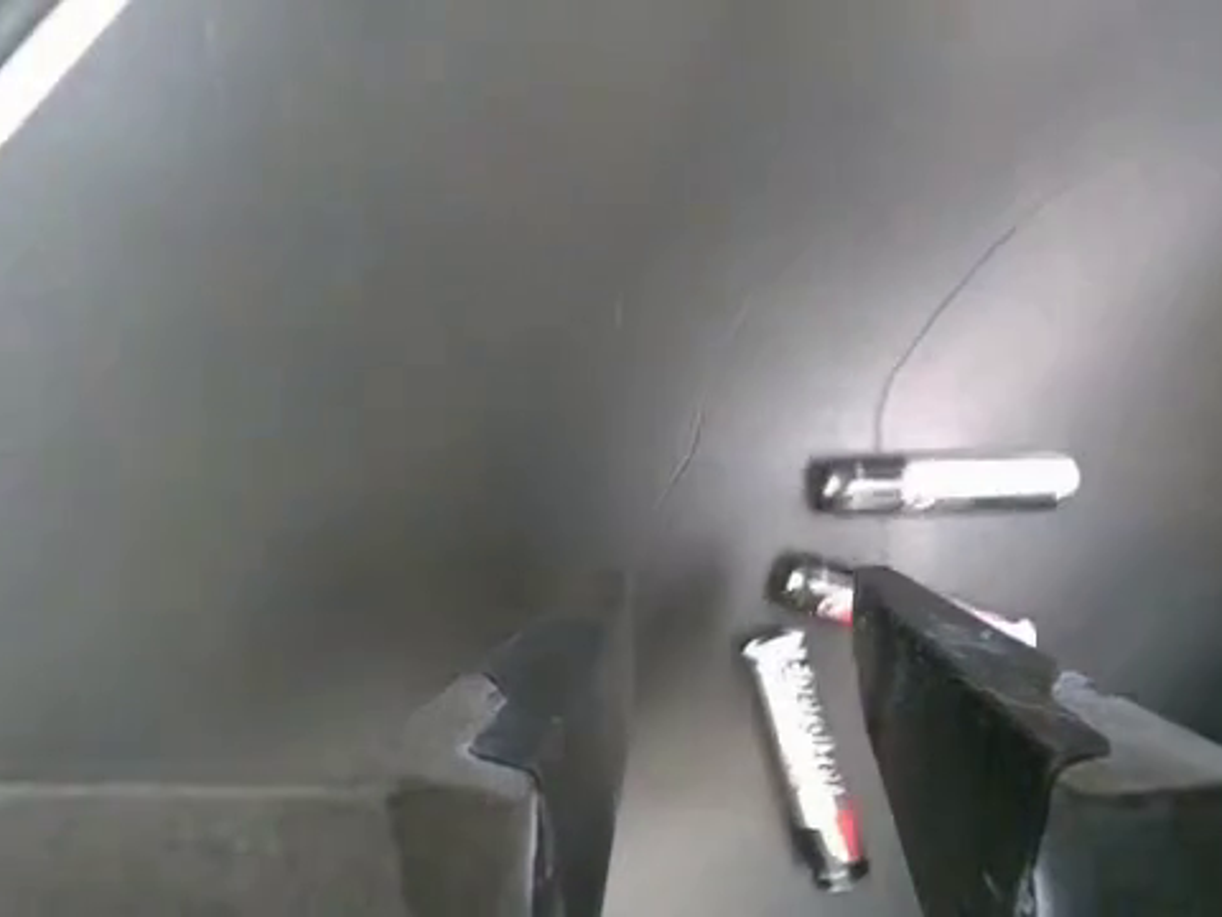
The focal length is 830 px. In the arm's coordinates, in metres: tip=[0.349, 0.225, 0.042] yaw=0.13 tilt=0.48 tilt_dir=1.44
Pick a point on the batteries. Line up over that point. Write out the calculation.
Batteries: at (815, 767)
Where the gripper would land: (688, 590)
Gap right in the picture ≈ 0.022 m
Gap up in the picture ≈ -0.030 m
Picture right, in the arm's axes = (cos(yaw), sin(yaw)) = (cos(0.13), sin(0.13)) = (0.992, 0.130)
Picture up, in the arm's axes = (-sin(yaw), cos(yaw)) = (-0.130, 0.992)
Move = gap right × picture right + gap up × picture up = 0.022 × (0.992, 0.130) + (-0.030) × (-0.130, 0.992) = (0.026, -0.027) m
Goal = tip + move = (0.349, 0.225) + (0.026, -0.027) = (0.375, 0.198) m
Length of the move = √(0.026² + (-0.027)²) = 0.037 m
Lined up before the move (within 0.02 m)? 0.037 ≥ 0.02, so no
